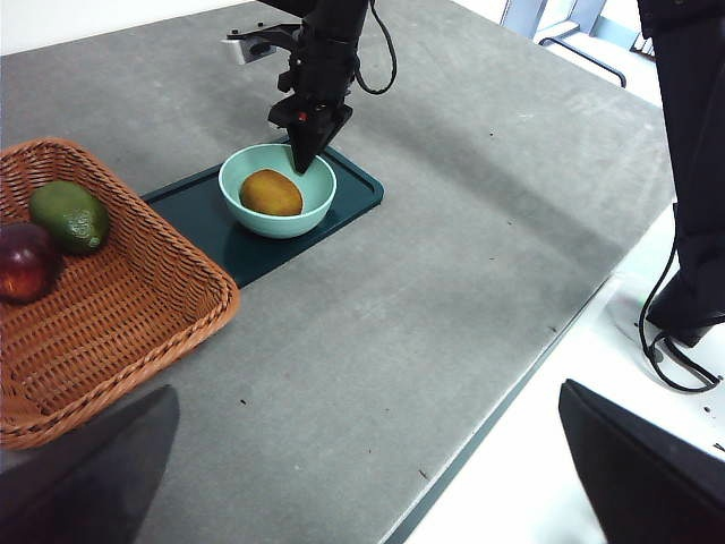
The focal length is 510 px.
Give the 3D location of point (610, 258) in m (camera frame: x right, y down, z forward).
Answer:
(0.291, -0.017, 0.629)

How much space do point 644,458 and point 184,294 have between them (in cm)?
42.4

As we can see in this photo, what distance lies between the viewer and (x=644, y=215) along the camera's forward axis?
0.700 meters

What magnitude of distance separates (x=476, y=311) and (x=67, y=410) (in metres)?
0.370

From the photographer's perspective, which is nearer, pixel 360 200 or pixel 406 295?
pixel 406 295

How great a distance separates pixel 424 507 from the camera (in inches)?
15.77

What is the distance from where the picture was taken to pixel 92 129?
0.630 meters

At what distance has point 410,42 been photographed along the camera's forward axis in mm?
945

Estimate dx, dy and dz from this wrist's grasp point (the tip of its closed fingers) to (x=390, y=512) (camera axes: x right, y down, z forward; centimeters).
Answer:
(1.3, 15.2, 26.6)

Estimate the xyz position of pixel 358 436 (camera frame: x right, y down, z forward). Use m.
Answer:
(-0.010, 0.136, 0.425)

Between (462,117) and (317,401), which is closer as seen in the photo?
(317,401)

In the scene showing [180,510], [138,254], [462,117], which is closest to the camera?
[180,510]

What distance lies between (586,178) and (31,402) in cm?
70.4

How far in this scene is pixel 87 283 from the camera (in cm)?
47.0

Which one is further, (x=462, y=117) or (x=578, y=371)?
(x=462, y=117)

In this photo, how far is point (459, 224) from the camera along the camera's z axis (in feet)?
2.051

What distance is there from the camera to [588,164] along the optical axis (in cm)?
76.5

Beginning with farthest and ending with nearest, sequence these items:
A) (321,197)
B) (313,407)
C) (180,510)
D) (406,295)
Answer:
(321,197)
(406,295)
(313,407)
(180,510)

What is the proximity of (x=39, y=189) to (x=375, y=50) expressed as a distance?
0.616 meters

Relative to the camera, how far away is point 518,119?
0.820 metres

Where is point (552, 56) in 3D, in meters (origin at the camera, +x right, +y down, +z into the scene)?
(0.353, -0.423, 1.008)

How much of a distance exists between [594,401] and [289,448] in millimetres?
341

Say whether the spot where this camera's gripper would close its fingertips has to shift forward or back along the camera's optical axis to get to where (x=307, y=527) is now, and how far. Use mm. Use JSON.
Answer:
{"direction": "forward", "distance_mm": 250}

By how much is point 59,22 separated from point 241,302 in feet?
1.821

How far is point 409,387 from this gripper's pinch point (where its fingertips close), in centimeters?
35.0

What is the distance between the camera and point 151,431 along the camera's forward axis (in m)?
0.109

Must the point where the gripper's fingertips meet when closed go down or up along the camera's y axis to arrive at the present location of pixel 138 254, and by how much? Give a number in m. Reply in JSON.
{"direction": "up", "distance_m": 0.047}
